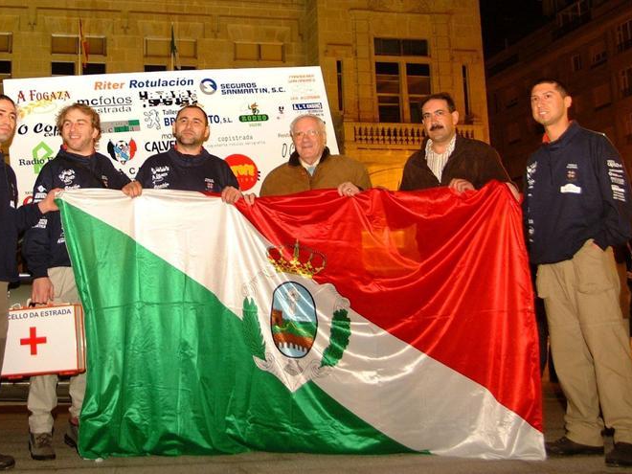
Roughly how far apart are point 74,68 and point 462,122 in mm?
10820

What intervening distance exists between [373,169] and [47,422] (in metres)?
15.2

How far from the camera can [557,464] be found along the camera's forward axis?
12.4ft

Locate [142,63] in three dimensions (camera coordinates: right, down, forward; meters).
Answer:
(-4.79, -4.78, 18.44)

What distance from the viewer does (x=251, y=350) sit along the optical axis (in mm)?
4023

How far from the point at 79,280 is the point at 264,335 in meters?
1.17

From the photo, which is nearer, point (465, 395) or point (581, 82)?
point (465, 395)

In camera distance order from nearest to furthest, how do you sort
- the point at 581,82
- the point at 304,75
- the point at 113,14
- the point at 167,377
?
the point at 167,377
the point at 304,75
the point at 113,14
the point at 581,82

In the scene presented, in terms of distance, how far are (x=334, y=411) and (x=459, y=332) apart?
34.6 inches

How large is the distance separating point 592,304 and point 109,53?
16.7m

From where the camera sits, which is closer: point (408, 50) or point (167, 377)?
point (167, 377)

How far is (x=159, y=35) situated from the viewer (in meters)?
18.6

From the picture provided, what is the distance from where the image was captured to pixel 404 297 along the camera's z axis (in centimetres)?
416

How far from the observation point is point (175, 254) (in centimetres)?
413

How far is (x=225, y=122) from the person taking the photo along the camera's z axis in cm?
715

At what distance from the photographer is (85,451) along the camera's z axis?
12.5ft

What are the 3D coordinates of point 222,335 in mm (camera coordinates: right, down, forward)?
(-559, 591, 4035)

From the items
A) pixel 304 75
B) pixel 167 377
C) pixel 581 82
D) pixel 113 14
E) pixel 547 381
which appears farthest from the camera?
pixel 581 82

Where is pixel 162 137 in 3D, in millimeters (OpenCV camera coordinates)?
(-1599, -1036, 6976)

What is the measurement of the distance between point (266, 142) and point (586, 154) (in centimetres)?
375

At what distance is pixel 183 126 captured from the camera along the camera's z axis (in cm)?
476

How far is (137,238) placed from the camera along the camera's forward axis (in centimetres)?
412

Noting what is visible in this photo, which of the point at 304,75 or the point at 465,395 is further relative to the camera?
the point at 304,75
